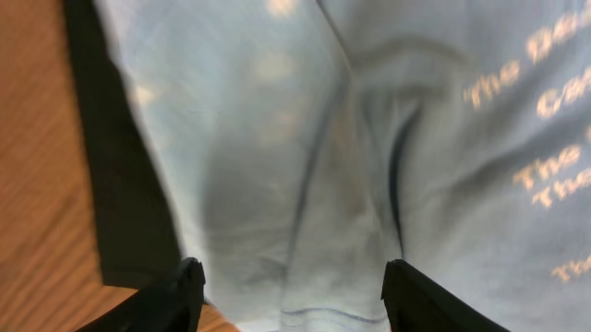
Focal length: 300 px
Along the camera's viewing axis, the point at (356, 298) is 15 cm out.
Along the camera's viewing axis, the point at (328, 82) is 12 cm out.
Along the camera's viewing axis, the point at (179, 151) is 14 cm out.
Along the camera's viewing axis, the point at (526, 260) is 13 cm out.
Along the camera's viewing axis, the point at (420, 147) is 12 cm out.
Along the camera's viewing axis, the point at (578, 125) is 11 cm out.
